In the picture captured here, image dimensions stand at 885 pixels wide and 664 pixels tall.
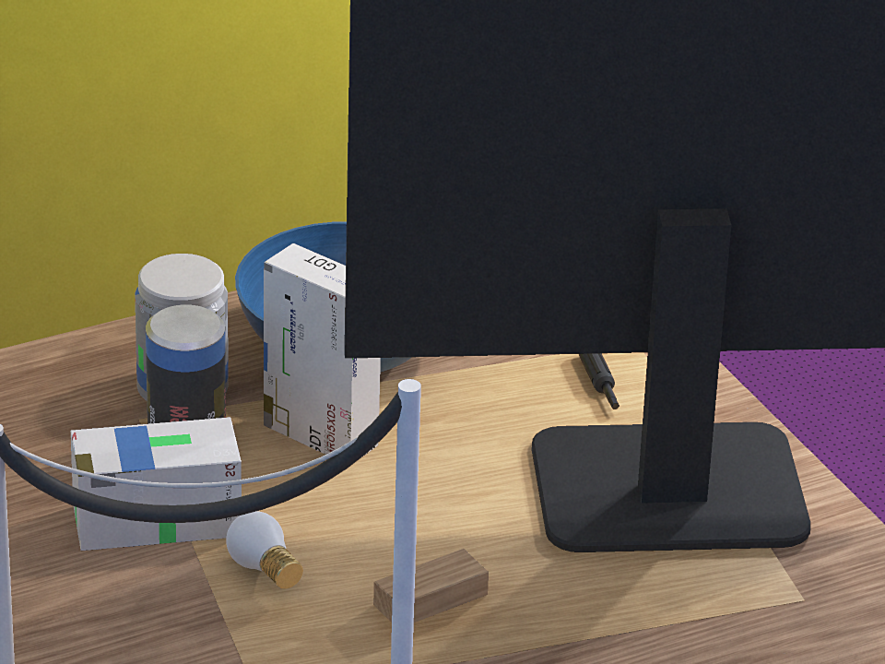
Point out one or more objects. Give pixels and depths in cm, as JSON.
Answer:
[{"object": "monitor", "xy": [623, 226], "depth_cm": 279.9}, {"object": "bulb", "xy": [263, 548], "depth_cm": 281.1}]

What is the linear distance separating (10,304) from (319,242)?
37.6 centimetres

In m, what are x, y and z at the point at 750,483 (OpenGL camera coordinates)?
(0.258, -0.127, -2.947)

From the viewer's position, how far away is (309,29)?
3.37 meters

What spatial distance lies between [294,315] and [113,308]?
0.54 m

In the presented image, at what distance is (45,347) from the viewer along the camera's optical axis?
3.10 m

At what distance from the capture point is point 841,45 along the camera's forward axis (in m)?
2.72

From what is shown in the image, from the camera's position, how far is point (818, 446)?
4.60 metres

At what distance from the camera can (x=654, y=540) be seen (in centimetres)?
287.6

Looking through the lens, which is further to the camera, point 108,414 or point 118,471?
point 108,414

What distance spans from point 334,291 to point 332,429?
13.7cm

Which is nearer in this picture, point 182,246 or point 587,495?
point 587,495

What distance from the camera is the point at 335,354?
2.92 m

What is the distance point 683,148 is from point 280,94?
0.73m

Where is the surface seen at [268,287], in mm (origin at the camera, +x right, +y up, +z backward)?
(-145, 37, -2931)

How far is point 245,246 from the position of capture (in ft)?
11.39

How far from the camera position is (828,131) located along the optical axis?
108.86 inches

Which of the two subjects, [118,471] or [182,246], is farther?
[182,246]
